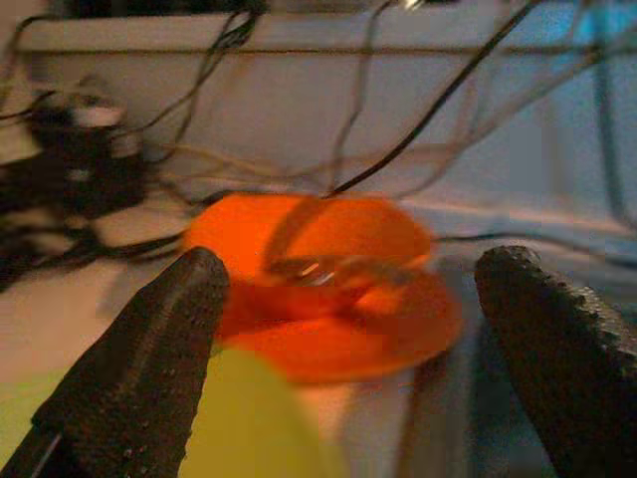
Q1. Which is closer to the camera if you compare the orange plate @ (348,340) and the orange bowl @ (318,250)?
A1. The orange plate.

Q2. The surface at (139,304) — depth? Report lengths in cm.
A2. About 7.5 centimeters.

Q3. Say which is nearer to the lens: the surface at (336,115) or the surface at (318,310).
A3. The surface at (318,310).

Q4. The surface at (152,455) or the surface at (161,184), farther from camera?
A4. The surface at (161,184).

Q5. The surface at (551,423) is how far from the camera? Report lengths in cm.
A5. About 7.1 centimeters.

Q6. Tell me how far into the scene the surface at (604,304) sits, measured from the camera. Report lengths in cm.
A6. About 6.9 centimeters.

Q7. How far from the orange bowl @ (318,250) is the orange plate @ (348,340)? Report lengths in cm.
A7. About 11.7 centimeters.

